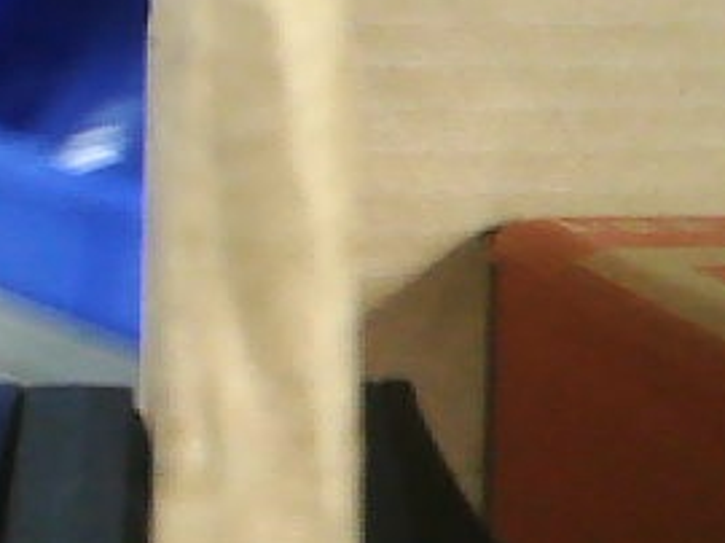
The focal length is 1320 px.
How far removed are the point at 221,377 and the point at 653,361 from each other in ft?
0.426

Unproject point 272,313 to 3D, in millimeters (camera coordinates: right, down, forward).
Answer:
(-5, 2, 77)

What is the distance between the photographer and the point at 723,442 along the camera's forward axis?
181 millimetres

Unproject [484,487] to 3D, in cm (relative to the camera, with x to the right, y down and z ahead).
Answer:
(2.3, 4.1, 27.2)

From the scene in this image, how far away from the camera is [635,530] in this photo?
211 millimetres

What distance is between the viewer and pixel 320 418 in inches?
3.10

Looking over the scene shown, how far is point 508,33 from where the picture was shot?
10.11 inches

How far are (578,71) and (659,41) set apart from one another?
1.7 centimetres

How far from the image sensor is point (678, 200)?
0.274 meters

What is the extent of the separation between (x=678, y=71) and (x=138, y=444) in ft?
0.637

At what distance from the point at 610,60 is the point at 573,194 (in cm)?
2.7

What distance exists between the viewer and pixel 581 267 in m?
0.236

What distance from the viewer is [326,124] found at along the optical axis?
76mm

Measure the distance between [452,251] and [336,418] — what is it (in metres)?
0.187

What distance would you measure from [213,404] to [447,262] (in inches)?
7.41

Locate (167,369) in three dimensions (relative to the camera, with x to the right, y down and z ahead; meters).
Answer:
(-0.011, 0.006, 0.079)

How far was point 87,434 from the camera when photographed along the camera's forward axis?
3.92 inches

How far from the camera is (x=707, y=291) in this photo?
202 millimetres
